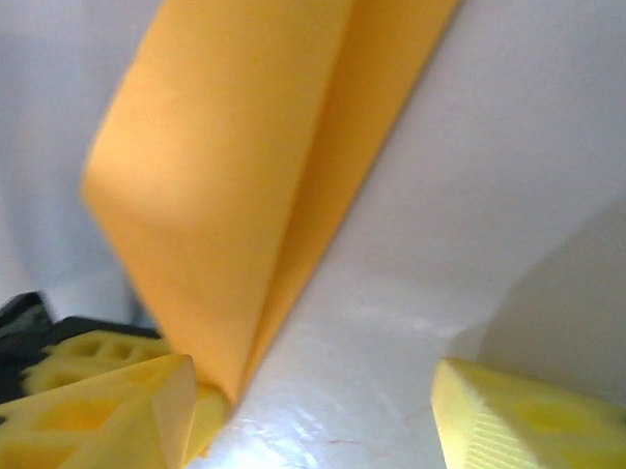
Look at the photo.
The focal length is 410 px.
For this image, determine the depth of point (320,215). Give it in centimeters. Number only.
10.2
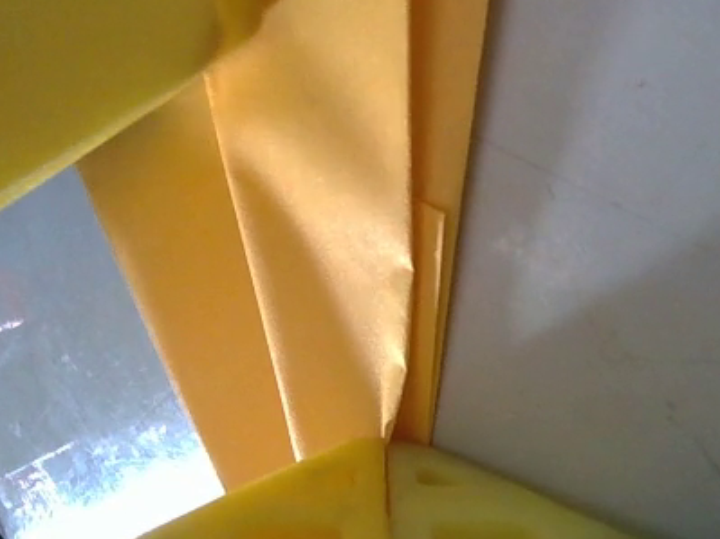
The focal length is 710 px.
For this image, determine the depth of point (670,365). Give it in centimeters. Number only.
6.3
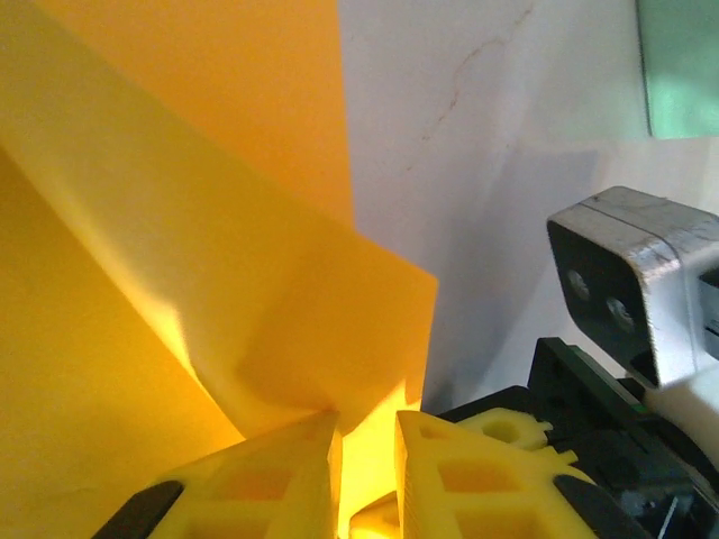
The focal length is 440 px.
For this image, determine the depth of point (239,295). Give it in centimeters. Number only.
9.2
